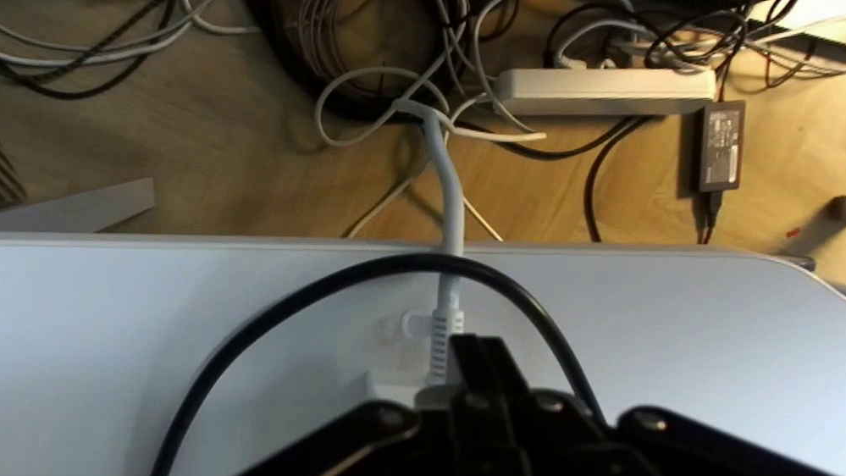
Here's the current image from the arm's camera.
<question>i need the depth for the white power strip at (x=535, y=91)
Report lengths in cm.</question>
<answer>87.7 cm</answer>
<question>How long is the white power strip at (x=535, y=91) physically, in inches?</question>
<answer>12.7 in</answer>
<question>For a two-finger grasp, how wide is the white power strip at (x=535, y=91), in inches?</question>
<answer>2.6 in</answer>
